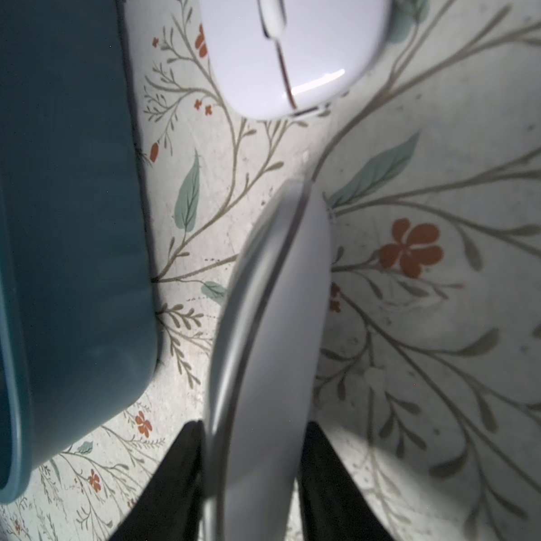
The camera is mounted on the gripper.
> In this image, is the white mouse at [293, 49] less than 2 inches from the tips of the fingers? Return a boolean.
False
